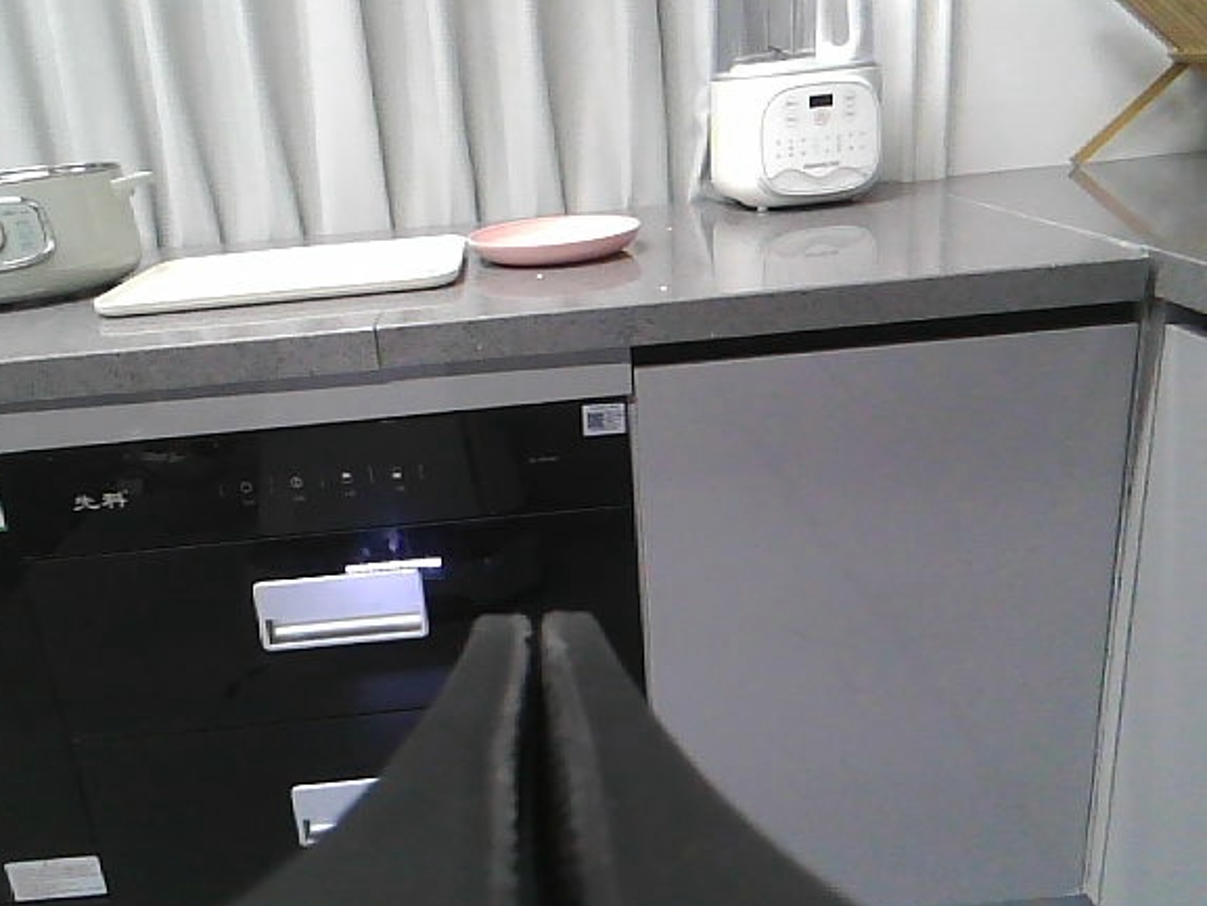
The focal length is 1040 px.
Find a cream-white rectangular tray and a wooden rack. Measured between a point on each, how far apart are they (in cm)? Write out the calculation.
Cream-white rectangular tray: pixel (400, 264), depth ≈ 117.3 cm
Wooden rack: pixel (1157, 5), depth ≈ 132.2 cm
Difference in the image plane ≈ 100.2 cm
Depth difference = 132.2 - 117.3 = 14.9 cm
Straight-line distance = sqrt(difference in the image plane^2 + depth difference^2) = sqrt(100.2^2 + 14.9^2) = 101.3 cm
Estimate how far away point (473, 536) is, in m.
1.01
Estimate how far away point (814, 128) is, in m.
1.29
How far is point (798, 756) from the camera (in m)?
1.10
